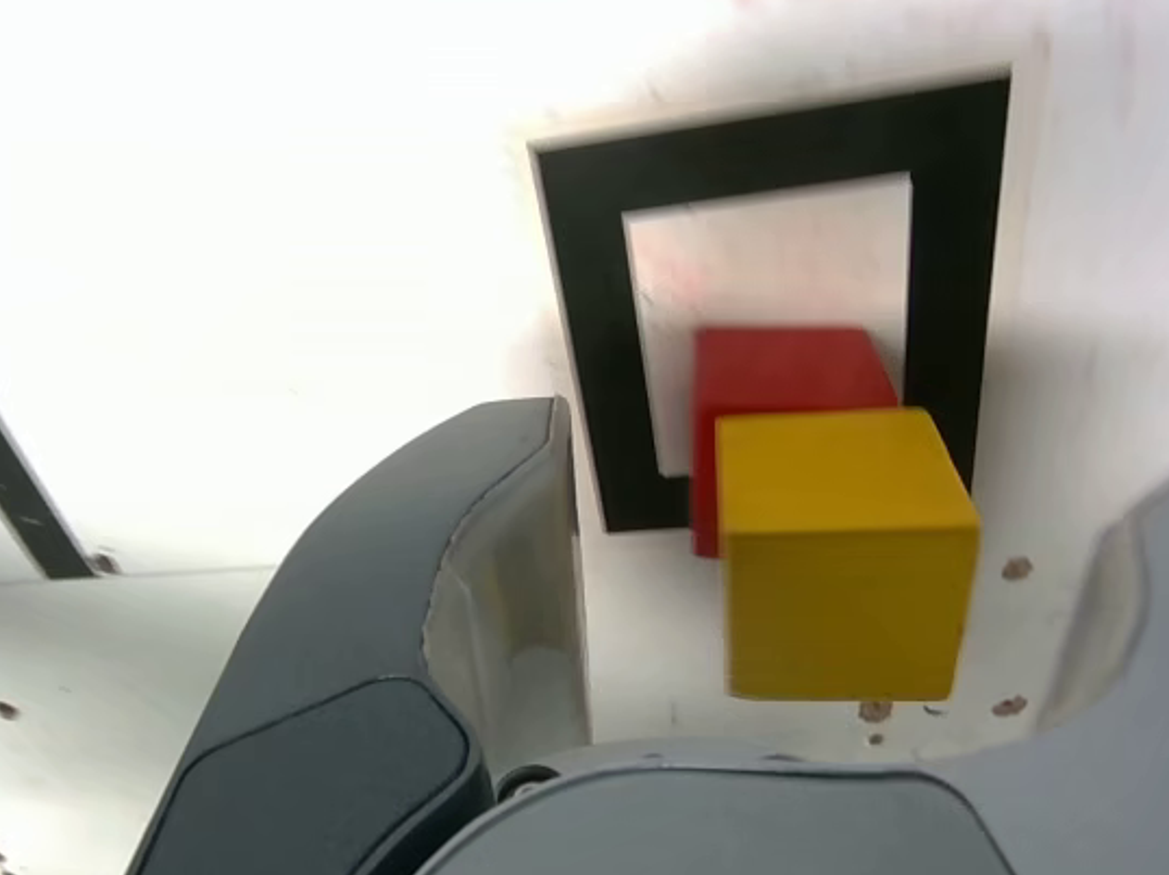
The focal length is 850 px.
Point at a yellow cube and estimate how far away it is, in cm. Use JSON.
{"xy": [850, 517], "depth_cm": 13.8}
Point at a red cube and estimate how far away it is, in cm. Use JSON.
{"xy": [748, 370], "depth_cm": 18.4}
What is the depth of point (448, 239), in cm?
19.8
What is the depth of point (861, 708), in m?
0.268
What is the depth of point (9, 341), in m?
0.228
